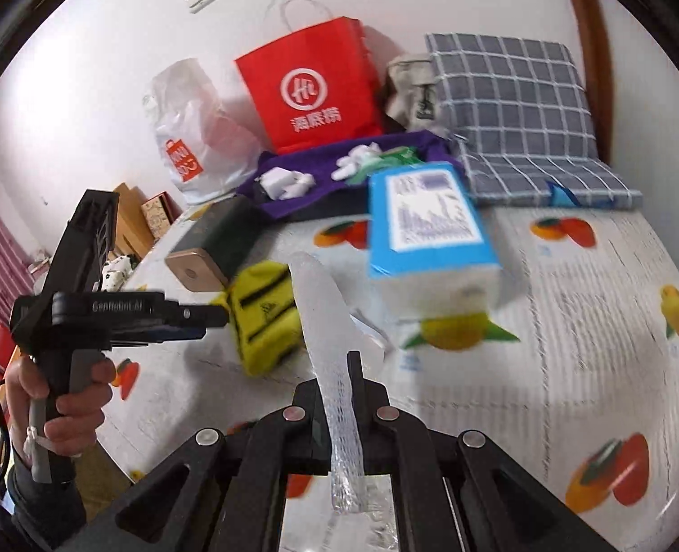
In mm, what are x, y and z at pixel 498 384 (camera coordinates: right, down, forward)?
(106, 70, 152)

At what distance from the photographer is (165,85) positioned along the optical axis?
0.36 meters

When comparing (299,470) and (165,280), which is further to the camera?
(165,280)

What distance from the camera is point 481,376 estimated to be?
0.527 feet

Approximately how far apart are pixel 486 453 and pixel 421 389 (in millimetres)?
116

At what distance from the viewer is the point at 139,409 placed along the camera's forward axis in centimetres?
21.8

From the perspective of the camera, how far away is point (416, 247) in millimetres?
183

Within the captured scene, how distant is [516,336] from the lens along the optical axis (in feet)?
0.56

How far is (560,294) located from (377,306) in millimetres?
163

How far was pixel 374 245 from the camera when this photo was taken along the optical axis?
199 mm

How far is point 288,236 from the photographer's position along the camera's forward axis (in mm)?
355

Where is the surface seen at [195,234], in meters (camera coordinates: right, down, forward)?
(-0.178, -0.053, 0.311)

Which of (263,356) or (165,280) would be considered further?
(165,280)

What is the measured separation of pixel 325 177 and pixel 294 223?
0.419 feet

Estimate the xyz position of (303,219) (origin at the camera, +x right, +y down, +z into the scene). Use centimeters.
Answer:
(-4.9, -7.5, 36.7)

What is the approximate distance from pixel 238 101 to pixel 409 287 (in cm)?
65.0

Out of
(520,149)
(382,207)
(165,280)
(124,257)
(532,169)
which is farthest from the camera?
(124,257)

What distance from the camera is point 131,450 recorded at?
18.2 centimetres

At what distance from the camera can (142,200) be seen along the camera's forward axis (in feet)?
2.88

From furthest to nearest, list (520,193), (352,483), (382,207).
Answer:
(520,193) > (382,207) > (352,483)

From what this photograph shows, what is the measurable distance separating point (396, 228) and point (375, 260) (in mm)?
34

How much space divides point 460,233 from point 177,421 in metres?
0.28

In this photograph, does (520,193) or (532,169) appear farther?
(532,169)
